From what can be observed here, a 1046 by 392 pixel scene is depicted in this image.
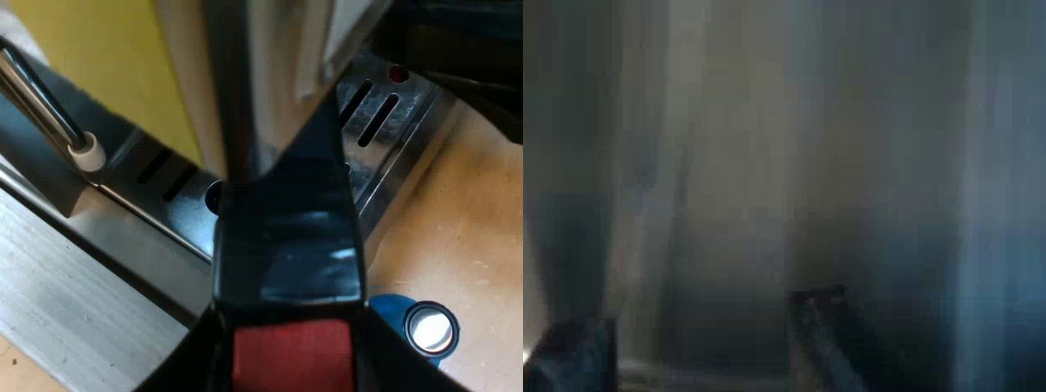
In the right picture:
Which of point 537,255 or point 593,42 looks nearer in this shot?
point 593,42

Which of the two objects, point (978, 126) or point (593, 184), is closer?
point (978, 126)

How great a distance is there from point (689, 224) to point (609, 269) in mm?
22

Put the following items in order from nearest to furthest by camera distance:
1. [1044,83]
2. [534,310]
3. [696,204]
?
1. [1044,83]
2. [696,204]
3. [534,310]

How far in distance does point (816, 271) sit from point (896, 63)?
0.05 meters

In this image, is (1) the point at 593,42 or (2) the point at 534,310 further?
(2) the point at 534,310

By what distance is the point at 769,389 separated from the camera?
0.22 metres

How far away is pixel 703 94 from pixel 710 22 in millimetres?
15

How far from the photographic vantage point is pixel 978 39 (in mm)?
179

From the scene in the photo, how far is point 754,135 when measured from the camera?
7.69 inches

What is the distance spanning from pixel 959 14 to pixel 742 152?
4.8 cm

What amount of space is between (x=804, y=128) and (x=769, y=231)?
0.02m

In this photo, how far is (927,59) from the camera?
0.18m

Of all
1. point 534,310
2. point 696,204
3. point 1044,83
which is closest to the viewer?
point 1044,83

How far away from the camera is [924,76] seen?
0.603 ft

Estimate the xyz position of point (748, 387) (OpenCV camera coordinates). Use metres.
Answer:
(-0.008, 0.041, 0.224)

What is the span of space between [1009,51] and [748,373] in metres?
0.09

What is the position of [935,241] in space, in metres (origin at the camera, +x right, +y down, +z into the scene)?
(0.029, 0.009, 0.200)

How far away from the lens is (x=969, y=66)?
18.2cm

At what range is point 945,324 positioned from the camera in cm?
20.9

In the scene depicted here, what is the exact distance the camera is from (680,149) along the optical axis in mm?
200

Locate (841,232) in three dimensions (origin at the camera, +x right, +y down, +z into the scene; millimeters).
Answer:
(11, 7, 203)

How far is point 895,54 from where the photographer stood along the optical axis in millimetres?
183
